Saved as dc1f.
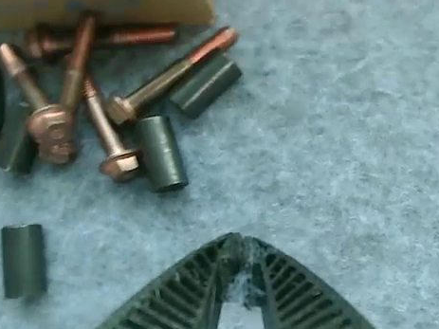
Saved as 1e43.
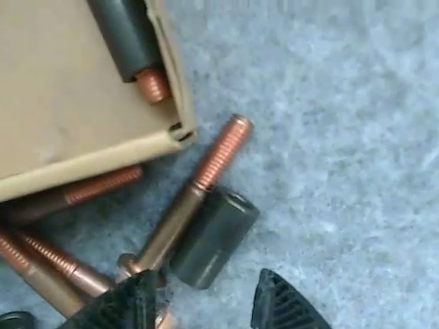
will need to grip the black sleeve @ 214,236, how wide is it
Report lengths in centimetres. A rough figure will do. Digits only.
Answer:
2
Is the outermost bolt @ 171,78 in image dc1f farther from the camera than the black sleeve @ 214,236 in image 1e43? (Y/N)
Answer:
Y
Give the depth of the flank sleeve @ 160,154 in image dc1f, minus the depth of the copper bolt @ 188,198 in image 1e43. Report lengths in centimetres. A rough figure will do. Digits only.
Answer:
6
